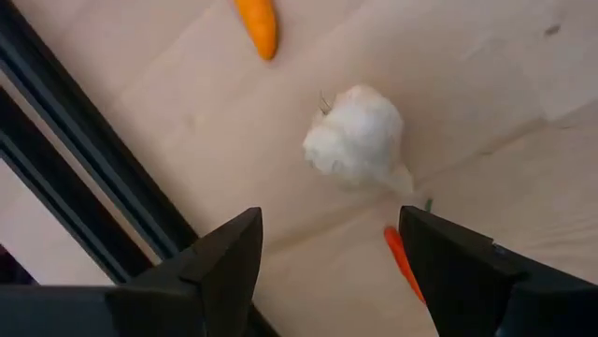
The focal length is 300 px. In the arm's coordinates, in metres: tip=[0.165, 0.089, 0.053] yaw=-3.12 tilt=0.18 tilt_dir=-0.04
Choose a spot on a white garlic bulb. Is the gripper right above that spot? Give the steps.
White garlic bulb: pixel (351, 143)
Going straight down, the gripper lands at: (341, 166)
Gap right in the image ≈ 0.006 m
Gap up in the image ≈ 0.024 m
Image right, in the arm's axes = (cos(yaw), sin(yaw)) = (cos(-3.12), sin(-3.12)) = (-1.000, -0.022)
Image up, in the arm's axes = (-sin(yaw), cos(yaw)) = (0.022, -1.000)
Move = gap right · image right + gap up · image up = 0.006 · (-1.000, -0.022) + 0.024 · (0.022, -1.000) = (-0.005, -0.024) m
New position = tip + move = (0.165, 0.089) + (-0.005, -0.024) = (0.160, 0.065) m
Length of the move = √((-0.005)² + (-0.024)²) = 0.025 m
Lined up (within 0.02 m)? 0.025 ≥ 0.02, so no
